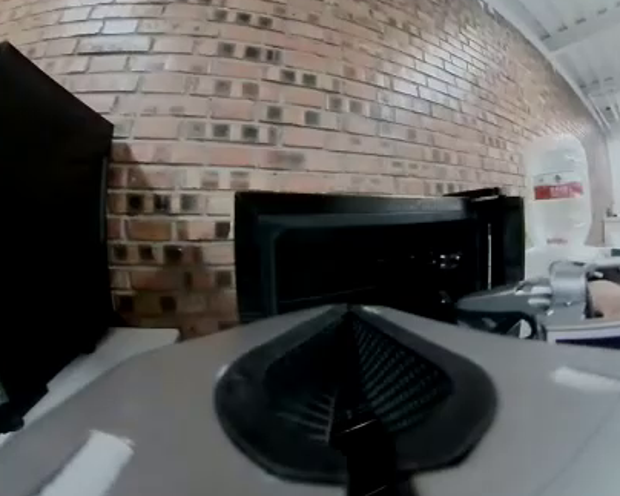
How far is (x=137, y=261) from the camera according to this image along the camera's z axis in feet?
1.699

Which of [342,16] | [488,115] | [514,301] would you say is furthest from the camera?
[488,115]

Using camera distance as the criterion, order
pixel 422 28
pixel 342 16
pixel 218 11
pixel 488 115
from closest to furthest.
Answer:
pixel 218 11
pixel 342 16
pixel 422 28
pixel 488 115

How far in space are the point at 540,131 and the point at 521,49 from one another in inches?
26.25

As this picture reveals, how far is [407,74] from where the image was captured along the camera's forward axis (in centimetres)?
63.4

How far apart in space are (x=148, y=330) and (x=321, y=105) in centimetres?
75.6

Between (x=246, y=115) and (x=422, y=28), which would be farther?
(x=422, y=28)

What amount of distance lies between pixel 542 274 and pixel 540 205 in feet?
0.885

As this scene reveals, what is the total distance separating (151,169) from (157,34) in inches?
15.27

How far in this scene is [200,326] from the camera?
22.88 inches

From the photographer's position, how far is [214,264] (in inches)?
22.43

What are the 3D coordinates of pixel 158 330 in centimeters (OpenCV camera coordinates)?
(-37.4, 21.8, 54.1)

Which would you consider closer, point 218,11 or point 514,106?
point 218,11

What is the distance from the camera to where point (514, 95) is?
0.850m

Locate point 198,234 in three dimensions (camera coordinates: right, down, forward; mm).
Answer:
(-271, -26, 548)

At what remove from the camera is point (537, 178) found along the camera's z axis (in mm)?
620

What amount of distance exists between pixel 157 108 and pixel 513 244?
80.2 centimetres

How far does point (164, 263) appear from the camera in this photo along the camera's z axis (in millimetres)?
537

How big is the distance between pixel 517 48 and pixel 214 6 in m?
1.955

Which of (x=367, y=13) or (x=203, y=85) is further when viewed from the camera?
(x=367, y=13)

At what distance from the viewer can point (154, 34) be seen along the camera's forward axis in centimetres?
40.9

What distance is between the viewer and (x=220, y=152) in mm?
528

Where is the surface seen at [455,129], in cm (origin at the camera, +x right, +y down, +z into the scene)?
(57.8, -45.3, 72.8)
